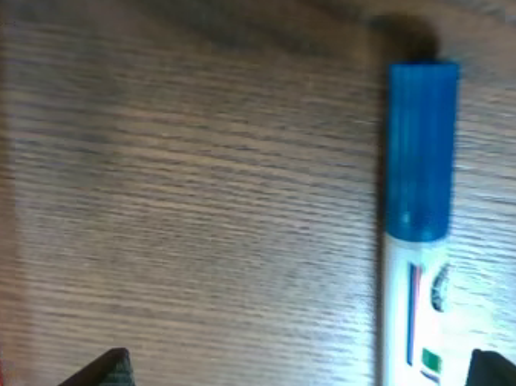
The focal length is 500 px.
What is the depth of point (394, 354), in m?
0.125
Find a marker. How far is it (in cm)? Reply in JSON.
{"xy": [423, 80], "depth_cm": 10.1}
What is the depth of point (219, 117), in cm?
11.7
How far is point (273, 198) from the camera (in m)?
0.124
